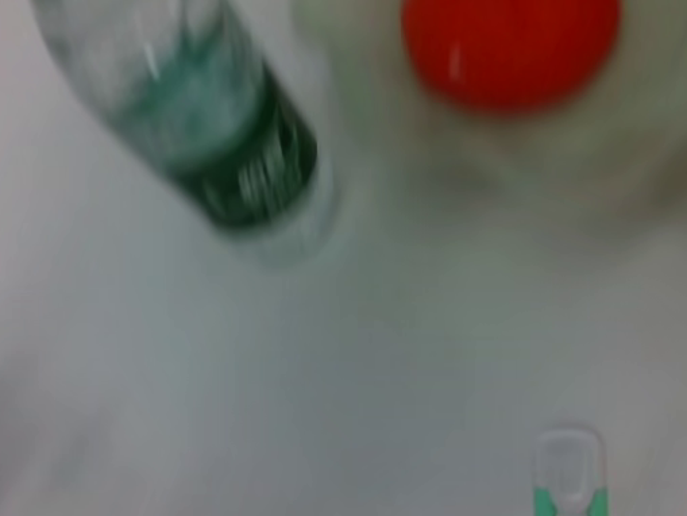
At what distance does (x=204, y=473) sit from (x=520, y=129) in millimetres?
192

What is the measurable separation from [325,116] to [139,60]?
0.14 metres

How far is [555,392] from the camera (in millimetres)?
300

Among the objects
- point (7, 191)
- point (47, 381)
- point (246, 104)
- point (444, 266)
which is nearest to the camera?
point (246, 104)

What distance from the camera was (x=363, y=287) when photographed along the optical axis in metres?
0.35

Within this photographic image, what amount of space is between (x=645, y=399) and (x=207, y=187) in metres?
0.18

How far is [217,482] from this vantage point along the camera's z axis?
33.4 centimetres

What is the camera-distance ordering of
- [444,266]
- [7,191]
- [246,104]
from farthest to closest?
1. [7,191]
2. [444,266]
3. [246,104]

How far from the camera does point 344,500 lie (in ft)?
1.02

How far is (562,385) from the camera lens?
0.984 feet

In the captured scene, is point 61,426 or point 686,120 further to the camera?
point 61,426

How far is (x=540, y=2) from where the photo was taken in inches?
11.94

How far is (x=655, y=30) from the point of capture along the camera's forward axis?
33.7 cm

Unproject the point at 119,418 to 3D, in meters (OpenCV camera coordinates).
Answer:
(-0.098, 0.070, 0.364)

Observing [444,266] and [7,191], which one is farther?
[7,191]

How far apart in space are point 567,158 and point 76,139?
10.29 inches

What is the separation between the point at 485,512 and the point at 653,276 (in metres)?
0.11

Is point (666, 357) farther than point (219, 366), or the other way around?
point (219, 366)

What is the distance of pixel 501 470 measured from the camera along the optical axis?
0.29 metres

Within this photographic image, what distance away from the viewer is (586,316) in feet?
1.01

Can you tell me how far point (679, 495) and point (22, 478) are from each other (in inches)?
10.73

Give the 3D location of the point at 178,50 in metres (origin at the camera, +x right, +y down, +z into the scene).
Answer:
(-0.052, -0.065, 0.260)

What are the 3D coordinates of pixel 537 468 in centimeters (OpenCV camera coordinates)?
(6.9, 7.5, 29.1)
